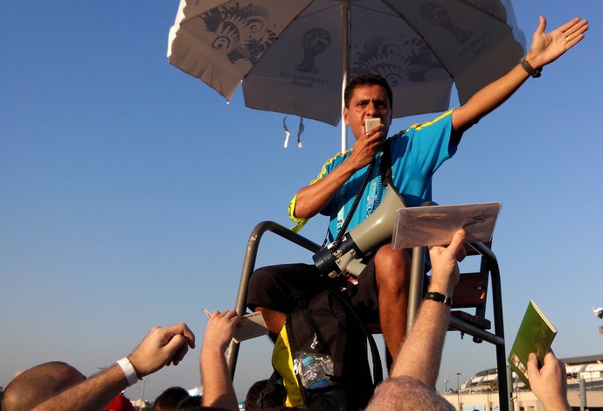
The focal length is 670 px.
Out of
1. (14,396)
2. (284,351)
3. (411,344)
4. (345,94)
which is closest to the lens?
(411,344)

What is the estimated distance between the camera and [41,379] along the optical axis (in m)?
2.59

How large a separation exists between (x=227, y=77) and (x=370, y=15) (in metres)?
1.44

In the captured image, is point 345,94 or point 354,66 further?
point 354,66

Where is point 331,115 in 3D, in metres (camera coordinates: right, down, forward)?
(0.29, -0.85, 6.32)

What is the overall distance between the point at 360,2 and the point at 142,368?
15.2 feet

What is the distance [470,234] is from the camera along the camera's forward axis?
2398 millimetres

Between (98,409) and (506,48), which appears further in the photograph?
(506,48)

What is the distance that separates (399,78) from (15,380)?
14.5 ft

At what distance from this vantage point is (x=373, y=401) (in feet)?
5.24

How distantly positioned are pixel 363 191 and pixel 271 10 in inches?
118

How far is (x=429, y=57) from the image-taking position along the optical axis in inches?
237

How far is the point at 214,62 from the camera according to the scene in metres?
5.81

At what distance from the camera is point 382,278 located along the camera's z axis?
9.60ft

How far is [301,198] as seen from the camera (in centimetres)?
361

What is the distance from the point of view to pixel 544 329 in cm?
222

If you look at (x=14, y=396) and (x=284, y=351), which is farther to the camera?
(x=284, y=351)

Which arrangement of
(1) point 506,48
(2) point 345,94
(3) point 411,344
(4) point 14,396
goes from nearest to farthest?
(3) point 411,344
(4) point 14,396
(2) point 345,94
(1) point 506,48

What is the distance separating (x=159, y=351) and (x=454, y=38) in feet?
14.2

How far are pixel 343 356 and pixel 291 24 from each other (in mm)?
4091

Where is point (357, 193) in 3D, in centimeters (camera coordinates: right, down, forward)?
(30, -6, 356)

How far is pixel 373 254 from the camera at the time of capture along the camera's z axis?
325cm

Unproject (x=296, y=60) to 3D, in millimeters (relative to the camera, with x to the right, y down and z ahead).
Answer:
(-45, -1350, 6238)
